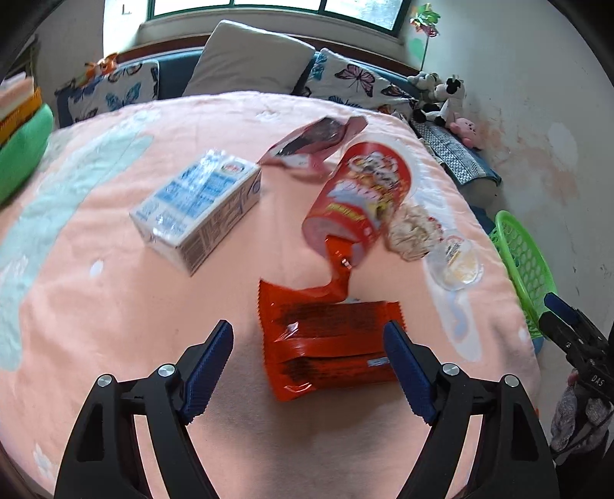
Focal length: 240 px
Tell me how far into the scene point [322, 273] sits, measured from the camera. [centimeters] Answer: 19.8 cm
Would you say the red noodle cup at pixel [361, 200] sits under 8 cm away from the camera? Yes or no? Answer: no
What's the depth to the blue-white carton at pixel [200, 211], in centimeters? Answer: 15.7 cm
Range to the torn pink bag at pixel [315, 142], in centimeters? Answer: 21.7 cm
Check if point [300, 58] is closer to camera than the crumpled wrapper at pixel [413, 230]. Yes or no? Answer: no
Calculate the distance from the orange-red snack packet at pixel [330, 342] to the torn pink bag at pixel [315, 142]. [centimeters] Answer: 18.5 cm
